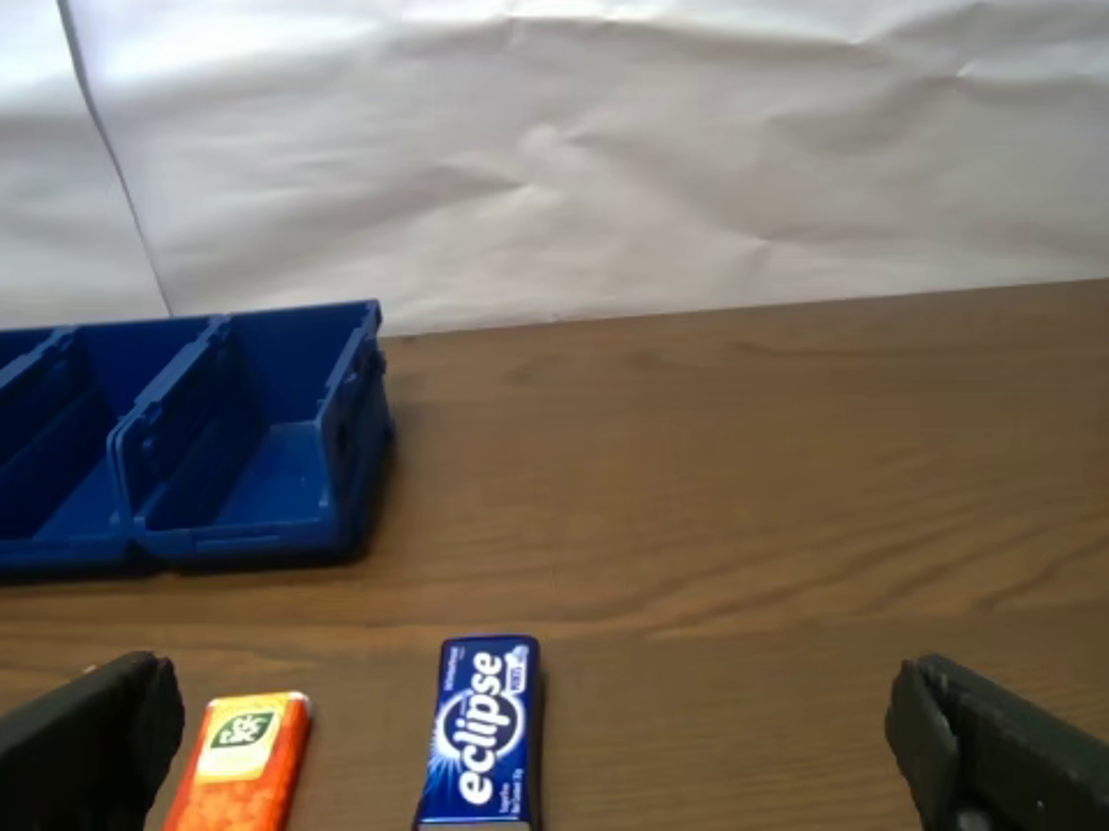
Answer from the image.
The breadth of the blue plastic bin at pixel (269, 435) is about 0.14 m.
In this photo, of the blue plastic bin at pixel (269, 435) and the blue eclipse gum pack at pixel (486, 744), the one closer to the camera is the blue eclipse gum pack.
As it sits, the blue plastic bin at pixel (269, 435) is 0.08 m tall.
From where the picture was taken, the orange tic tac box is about 0.26 m away.
